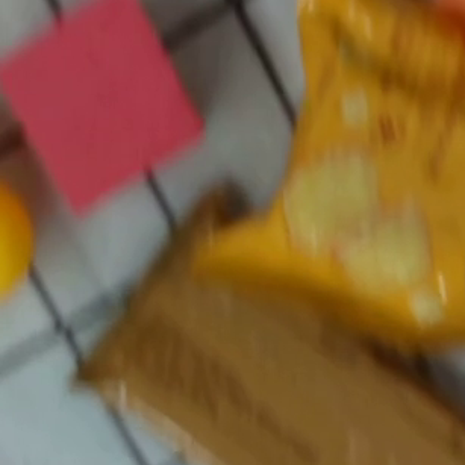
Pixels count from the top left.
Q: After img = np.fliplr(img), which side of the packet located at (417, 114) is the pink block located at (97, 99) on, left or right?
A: Right.
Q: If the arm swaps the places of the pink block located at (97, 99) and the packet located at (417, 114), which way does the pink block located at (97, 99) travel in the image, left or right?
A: Right.
